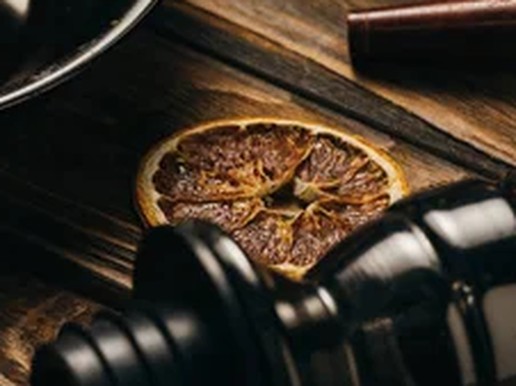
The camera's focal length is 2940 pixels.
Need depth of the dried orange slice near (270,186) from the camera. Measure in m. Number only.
0.630
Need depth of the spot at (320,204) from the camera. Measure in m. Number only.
0.625
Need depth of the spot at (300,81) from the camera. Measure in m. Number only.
0.668
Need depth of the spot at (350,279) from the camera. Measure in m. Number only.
0.535
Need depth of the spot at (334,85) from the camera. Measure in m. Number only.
0.667
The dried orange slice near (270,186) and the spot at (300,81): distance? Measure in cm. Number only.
4.5
